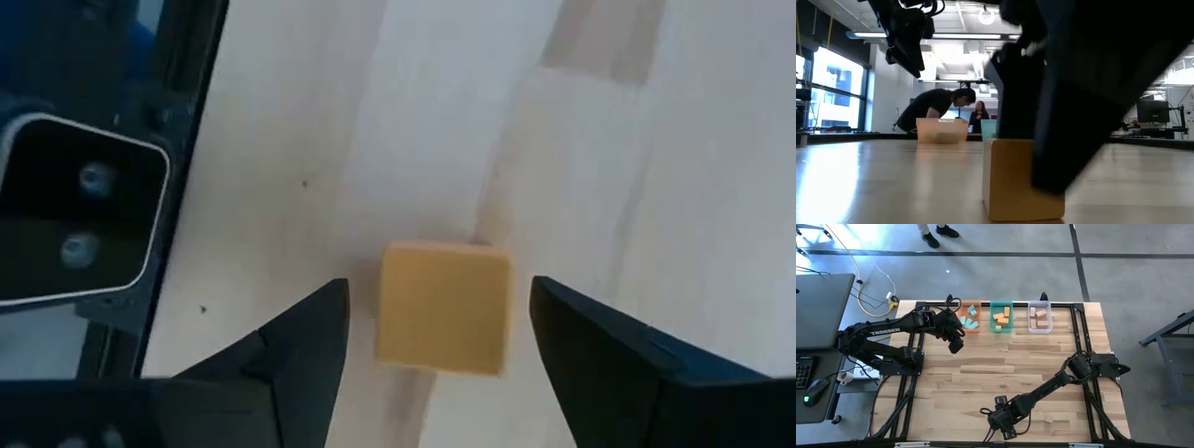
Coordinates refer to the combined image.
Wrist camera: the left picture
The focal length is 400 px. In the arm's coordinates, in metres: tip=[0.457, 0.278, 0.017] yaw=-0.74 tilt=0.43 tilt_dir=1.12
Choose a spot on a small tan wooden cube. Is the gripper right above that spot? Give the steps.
Small tan wooden cube: pixel (444, 306)
Where the gripper would land: (445, 293)
Error right in the picture ~ 0.000 m
Error up in the picture ~ -0.001 m
Picture right, in the arm's axes = (cos(yaw), sin(yaw)) = (cos(-0.74), sin(-0.74)) = (0.738, -0.674)
Picture up, in the arm's axes = (-sin(yaw), cos(yaw)) = (0.674, 0.738)
Move = error right * picture right + error up * picture up = 0.000 * (0.738, -0.674) + (-0.001) * (0.674, 0.738) = (-0.001, -0.001) m
Target = tip + move = (0.457, 0.278) + (-0.001, -0.001) = (0.456, 0.277) m
Distance to move = sqrt((-0.001)**2 + (-0.001)**2) = 0.001 m
Lined up (within 0.02 m)? 0.001 < 0.02, so yes
